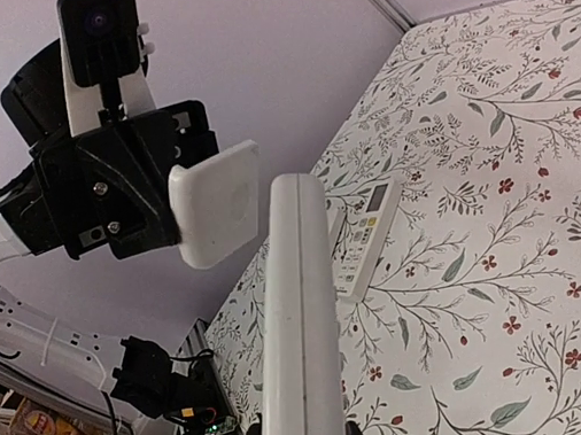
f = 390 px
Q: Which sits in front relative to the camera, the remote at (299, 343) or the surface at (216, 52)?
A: remote at (299, 343)
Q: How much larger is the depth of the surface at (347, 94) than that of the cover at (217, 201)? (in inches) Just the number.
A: 23.0
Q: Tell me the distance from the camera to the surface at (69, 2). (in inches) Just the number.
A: 5.5
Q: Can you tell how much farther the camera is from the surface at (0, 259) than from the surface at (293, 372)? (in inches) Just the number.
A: 8.9
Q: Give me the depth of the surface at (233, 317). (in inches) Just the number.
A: 24.1
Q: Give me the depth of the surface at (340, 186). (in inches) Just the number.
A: 22.4
